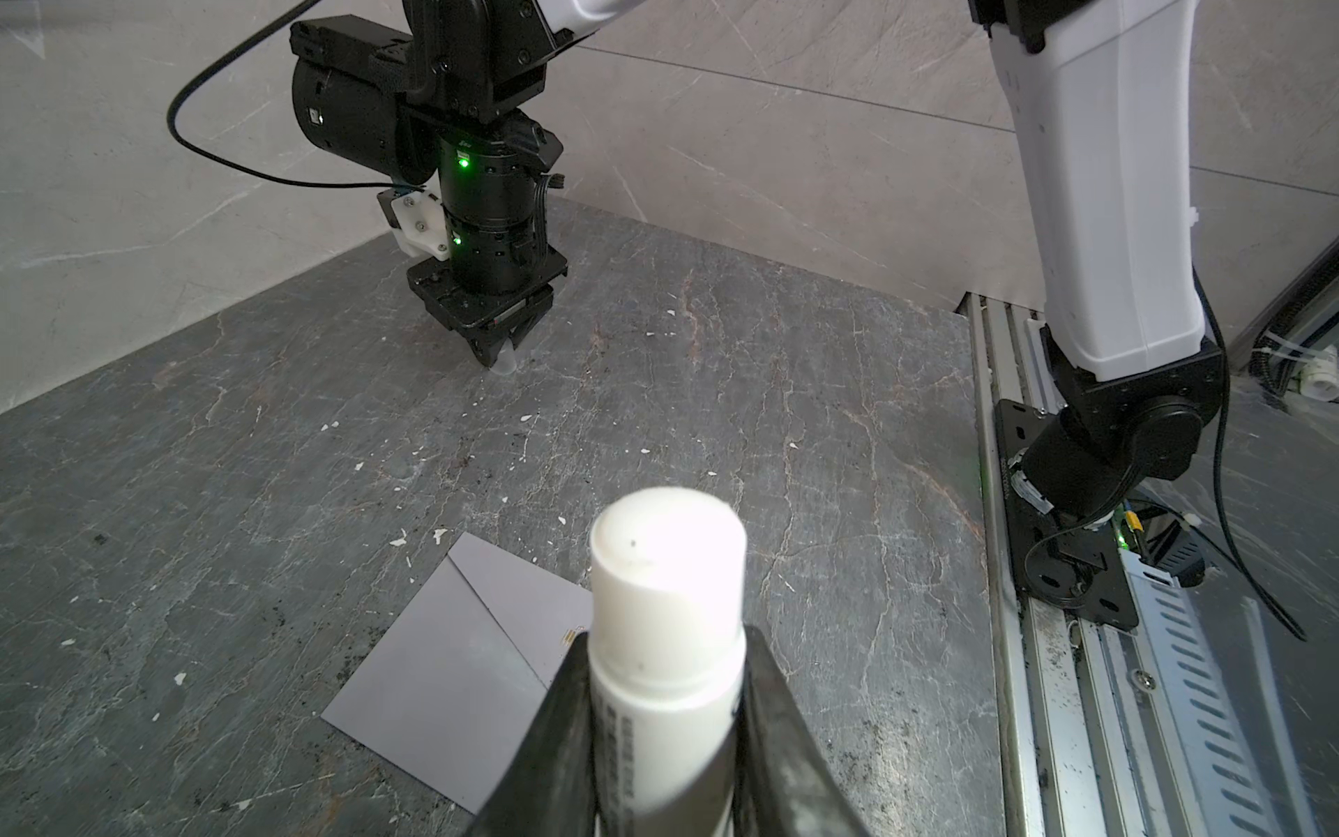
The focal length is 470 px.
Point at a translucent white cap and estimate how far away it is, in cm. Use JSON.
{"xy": [667, 538], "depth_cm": 6.7}
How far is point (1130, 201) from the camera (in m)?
0.222
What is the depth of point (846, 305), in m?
0.565
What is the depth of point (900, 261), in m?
0.625
